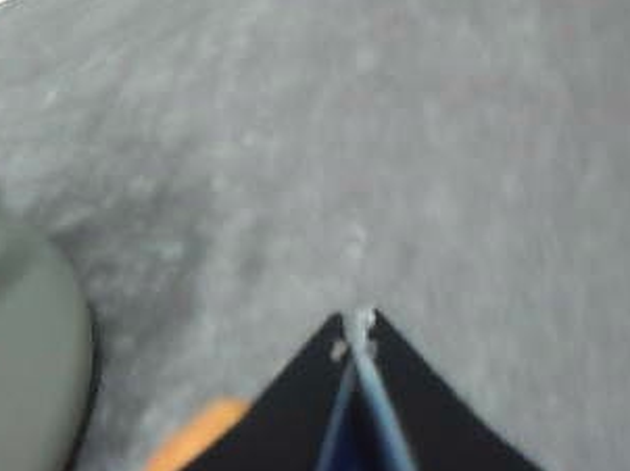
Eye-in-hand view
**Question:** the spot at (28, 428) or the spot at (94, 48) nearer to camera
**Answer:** The spot at (28, 428).

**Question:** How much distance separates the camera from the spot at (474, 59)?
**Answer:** ~442 millimeters.

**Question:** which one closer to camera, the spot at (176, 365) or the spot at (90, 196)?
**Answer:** The spot at (176, 365).

